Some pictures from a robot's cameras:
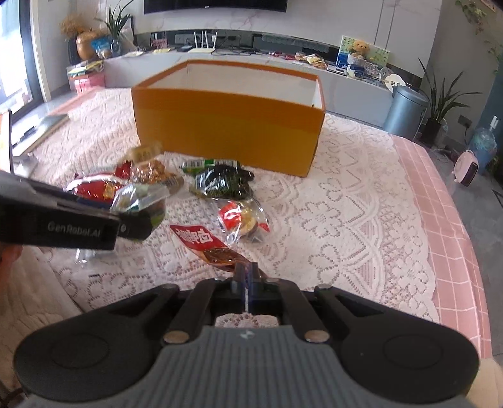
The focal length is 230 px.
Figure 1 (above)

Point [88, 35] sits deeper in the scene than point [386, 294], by 119.5cm.
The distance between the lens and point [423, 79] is 134.5cm.
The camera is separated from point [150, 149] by 35.5cm.
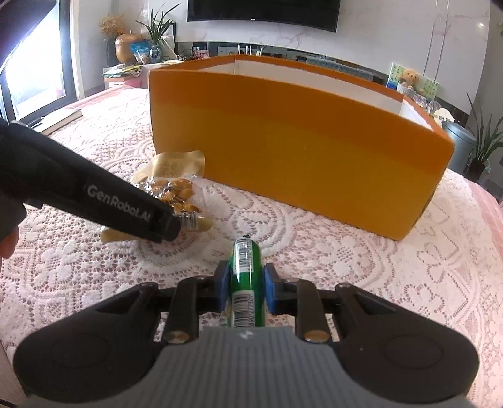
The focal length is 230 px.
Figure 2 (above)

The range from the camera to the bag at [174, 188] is 18.5cm.
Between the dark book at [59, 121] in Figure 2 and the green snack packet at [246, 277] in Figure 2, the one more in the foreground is the green snack packet.
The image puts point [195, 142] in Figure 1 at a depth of 35.0cm.
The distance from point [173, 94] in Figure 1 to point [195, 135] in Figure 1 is 7.4cm.
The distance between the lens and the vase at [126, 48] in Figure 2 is 166.2cm.
